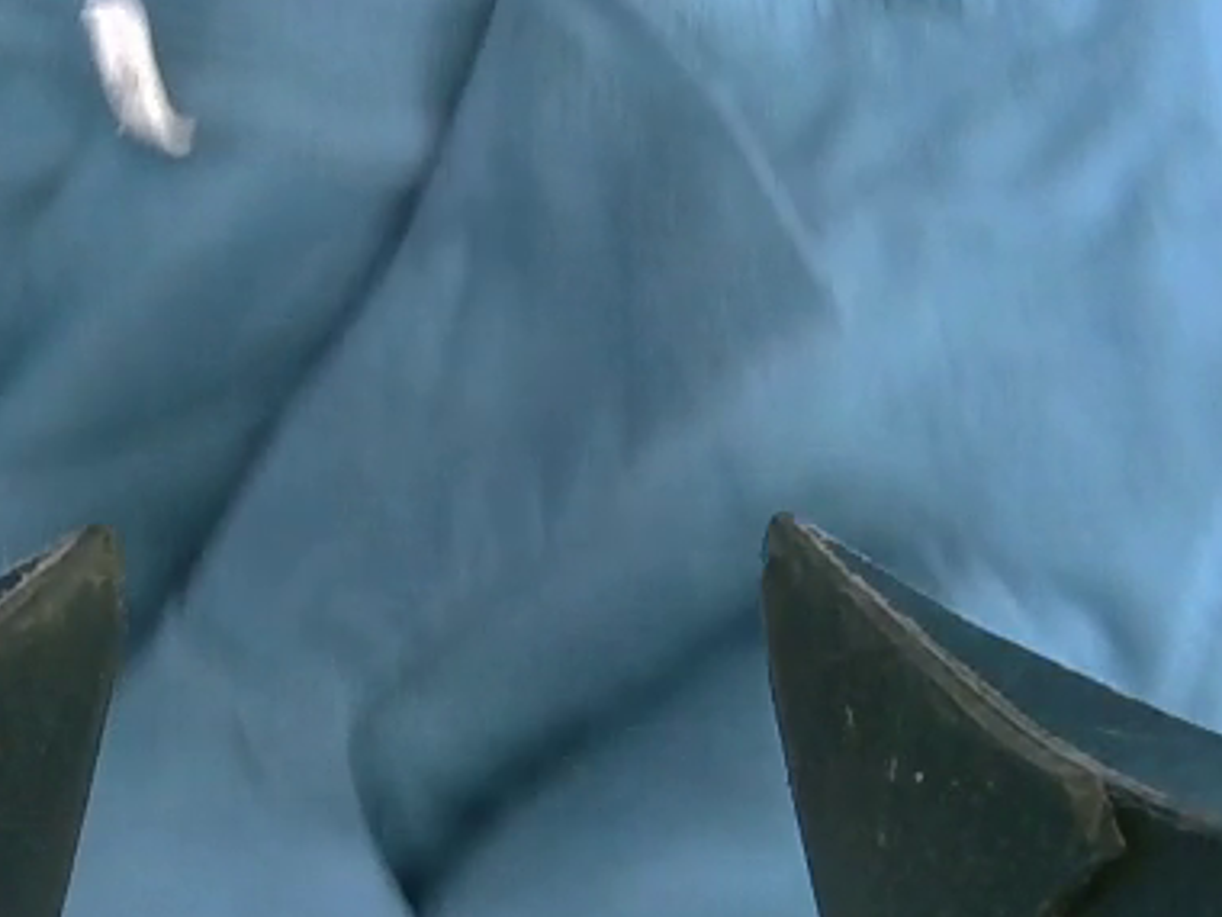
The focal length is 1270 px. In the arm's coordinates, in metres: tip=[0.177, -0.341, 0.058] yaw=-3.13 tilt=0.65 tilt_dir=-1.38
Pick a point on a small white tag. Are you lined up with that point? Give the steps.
Small white tag: pixel (117, 24)
Where the gripper would land if it went straight down: (455, 515)
Error right in the image ≈ -0.050 m
Error up in the image ≈ 0.064 m
Image right, in the arm's axes = (cos(yaw), sin(yaw)) = (cos(-3.13), sin(-3.13)) = (-1.000, -0.012)
Image up, in the arm's axes = (-sin(yaw), cos(yaw)) = (0.012, -1.000)
Move = error right × image right + error up × image up = -0.050 × (-1.000, -0.012) + 0.064 × (0.012, -1.000) = (0.051, -0.063) m
New position = tip + move = (0.177, -0.341) + (0.051, -0.063) = (0.228, -0.404) m
Length of the move = √(0.051² + (-0.063)²) = 0.081 m
Lined up (within 0.02 m)? 0.081 ≥ 0.02, so no
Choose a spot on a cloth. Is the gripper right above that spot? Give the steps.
Cloth: pixel (731, 114)
Where the gripper would land if it went straight down: (455, 515)
Error right in the image ≈ 0.033 m
Error up in the image ≈ 0.052 m
Image right, in the arm's axes = (cos(yaw), sin(yaw)) = (cos(-3.13), sin(-3.13)) = (-1.000, -0.012)
Image up, in the arm's axes = (-sin(yaw), cos(yaw)) = (0.012, -1.000)
Move = error right × image right + error up × image up = 0.033 × (-1.000, -0.012) + 0.052 × (0.012, -1.000) = (-0.032, -0.052) m
New position = tip + move = (0.177, -0.341) + (-0.032, -0.052) = (0.145, -0.393) m
Length of the move = √((-0.032)² + (-0.052)²) = 0.061 m
Lined up (within 0.02 m)? 0.061 ≥ 0.02, so no
